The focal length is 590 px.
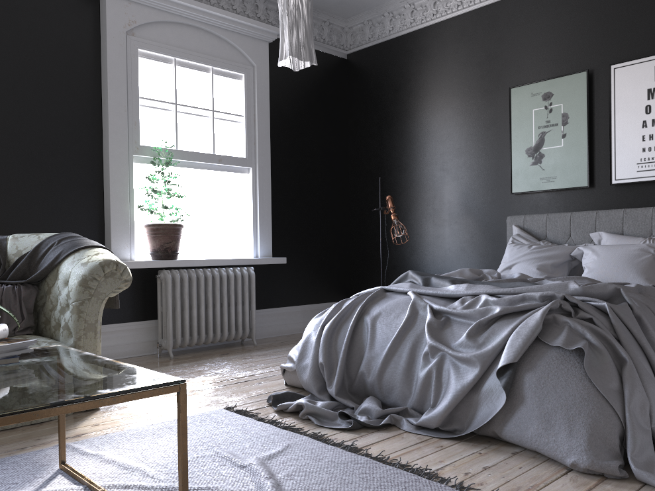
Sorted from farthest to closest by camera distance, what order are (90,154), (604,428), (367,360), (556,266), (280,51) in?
(90,154) → (556,266) → (367,360) → (280,51) → (604,428)

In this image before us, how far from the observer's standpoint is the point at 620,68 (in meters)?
5.18

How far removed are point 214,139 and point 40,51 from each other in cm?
177

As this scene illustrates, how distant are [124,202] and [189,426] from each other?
2804mm

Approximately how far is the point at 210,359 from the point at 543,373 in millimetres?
3338

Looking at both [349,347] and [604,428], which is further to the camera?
[349,347]

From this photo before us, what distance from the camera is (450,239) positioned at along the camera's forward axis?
653 centimetres

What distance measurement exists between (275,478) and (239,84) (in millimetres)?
4846

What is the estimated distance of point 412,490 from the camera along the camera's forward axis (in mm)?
2323

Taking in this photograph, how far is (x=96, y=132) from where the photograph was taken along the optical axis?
5.39 metres

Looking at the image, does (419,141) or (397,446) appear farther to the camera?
(419,141)

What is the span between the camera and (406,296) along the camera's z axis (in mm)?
3885

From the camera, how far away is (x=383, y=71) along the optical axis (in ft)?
23.7

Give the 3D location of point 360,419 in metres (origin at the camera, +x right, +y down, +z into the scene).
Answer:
(0.18, 0.97, 3.23)

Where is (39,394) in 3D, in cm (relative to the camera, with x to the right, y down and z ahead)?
(-83, 43, 170)

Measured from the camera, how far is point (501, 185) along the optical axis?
6.07 metres

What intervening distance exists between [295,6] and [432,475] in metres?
2.18

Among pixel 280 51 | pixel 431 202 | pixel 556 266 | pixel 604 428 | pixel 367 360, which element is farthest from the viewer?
pixel 431 202

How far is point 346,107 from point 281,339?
316 cm

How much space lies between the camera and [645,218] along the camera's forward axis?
4.92 meters

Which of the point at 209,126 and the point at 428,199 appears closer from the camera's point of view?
the point at 209,126

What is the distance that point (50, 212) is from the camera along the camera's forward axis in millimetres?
5095

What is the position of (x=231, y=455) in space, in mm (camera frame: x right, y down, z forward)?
(-450, 986, 2732)
